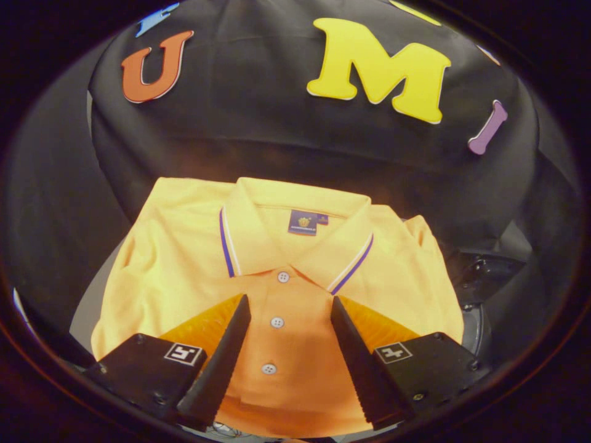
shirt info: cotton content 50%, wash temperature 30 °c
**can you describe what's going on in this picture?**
A yellow-orange polo shirt is laid out in front of a black backdrop, with the two jaws of a gripper reaching in over it from the bottom. Colorful letters are stuck on the dark fabric behind it, and the whole view is rounded off by dark edges like a fisheye lens.

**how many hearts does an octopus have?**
three hearts

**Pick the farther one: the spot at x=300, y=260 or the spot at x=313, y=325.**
the spot at x=300, y=260

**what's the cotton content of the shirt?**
The shirt's cotton content is 50%.

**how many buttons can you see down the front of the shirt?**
three buttons

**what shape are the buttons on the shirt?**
The buttons are round.

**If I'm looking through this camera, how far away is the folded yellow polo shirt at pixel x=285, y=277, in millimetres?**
approx. 169 millimeters

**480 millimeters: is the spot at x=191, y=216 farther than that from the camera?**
nope

